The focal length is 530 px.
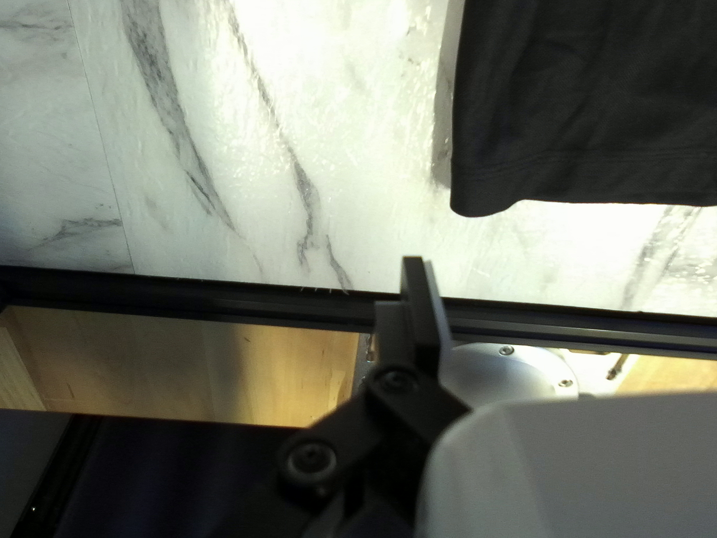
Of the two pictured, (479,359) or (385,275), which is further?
(479,359)

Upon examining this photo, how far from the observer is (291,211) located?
11.45 inches

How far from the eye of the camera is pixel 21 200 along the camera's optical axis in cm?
28.8

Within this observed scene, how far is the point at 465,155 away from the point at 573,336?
0.491ft

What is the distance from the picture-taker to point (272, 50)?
23.7 centimetres

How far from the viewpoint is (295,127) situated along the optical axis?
260 mm

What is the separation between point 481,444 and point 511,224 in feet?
0.762

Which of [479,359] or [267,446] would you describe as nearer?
[479,359]

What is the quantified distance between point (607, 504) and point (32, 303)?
1.112 ft

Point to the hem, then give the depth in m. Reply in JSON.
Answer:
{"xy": [632, 184], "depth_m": 0.269}

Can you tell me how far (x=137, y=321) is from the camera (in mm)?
359

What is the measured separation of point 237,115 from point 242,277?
10.1cm

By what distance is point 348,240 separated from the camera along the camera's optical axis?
0.303 m

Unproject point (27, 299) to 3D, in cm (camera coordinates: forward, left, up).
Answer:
(32.1, 19.6, -1.8)

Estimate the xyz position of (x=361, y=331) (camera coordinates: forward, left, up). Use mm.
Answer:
(330, -2, -38)

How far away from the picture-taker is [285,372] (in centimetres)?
39.2

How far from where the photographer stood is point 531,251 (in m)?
0.306

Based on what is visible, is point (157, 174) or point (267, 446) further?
point (267, 446)
